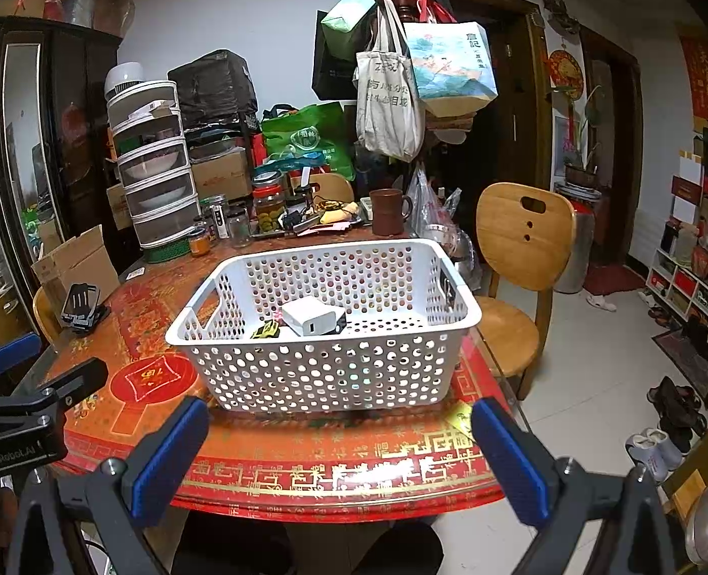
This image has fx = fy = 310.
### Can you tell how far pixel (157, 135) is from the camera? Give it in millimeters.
750

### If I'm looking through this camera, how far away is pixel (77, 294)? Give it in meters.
0.530

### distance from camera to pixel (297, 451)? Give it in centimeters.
28.8

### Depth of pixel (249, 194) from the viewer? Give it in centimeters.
127.8

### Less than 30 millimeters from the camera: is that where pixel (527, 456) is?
no

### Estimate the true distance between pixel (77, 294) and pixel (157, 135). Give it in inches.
21.5

